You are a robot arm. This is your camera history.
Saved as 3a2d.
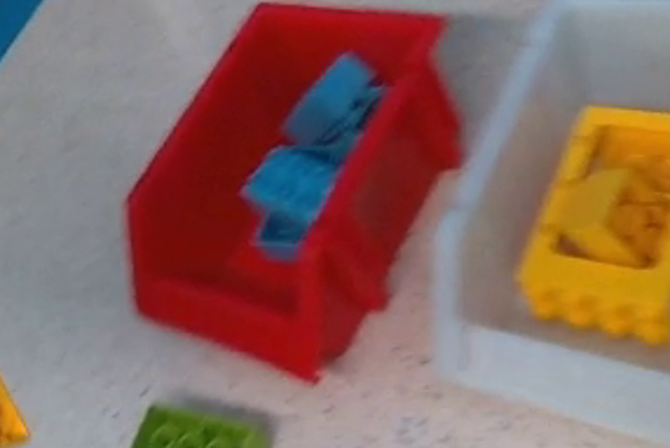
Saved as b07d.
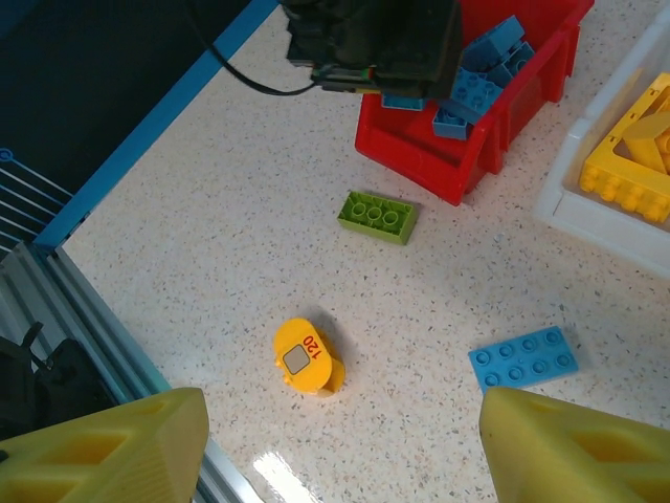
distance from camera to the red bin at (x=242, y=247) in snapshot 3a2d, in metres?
0.519m.
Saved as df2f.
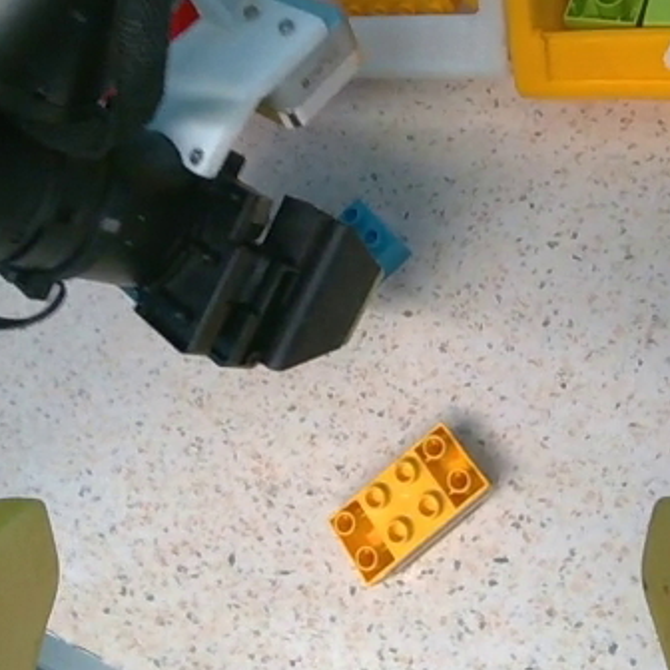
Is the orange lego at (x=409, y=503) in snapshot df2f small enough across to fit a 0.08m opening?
Yes.
